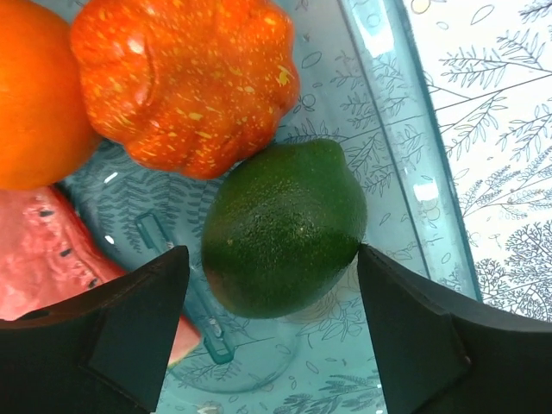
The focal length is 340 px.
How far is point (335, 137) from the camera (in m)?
0.17
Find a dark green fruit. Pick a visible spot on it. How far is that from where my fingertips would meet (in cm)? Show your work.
Where the fingertips would meet: pixel (273, 254), depth: about 14.9 cm
Dark green fruit: pixel (285, 228), depth: about 12.2 cm
Forward = object depth - fingertip depth = 12.2 - 14.9 = -2.7 cm
Right of the fingertips: about 0.5 cm
Down from the fingertips: about -1.3 cm
Straight-line distance = sqrt(forward^2 + right^2 + down^2) = sqrt((-2.7)^2 + 0.5^2 + (-1.3)^2) = 3.0 cm
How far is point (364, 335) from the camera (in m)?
0.22
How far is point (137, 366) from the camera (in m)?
0.09
